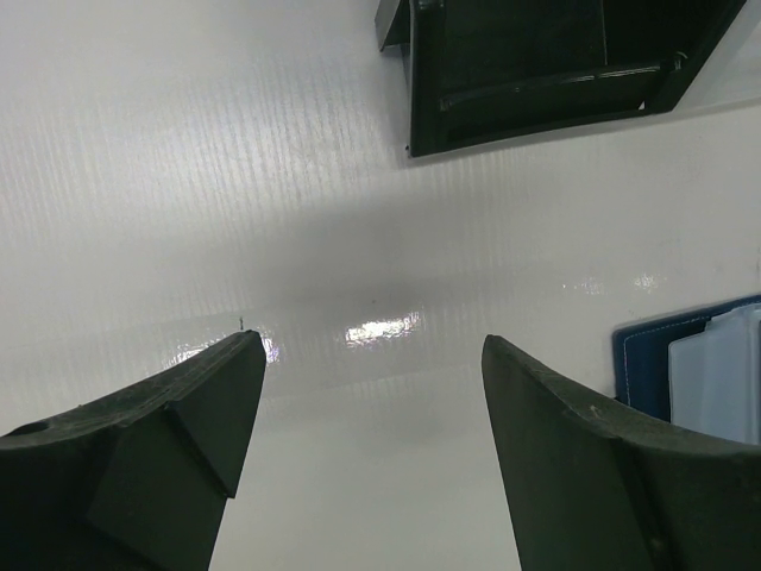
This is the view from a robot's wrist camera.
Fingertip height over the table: 8.3 cm
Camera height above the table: 22.6 cm
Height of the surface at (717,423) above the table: 1.7 cm
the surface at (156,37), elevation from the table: 0.0 cm
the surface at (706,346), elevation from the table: 2.1 cm
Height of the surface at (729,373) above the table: 1.9 cm
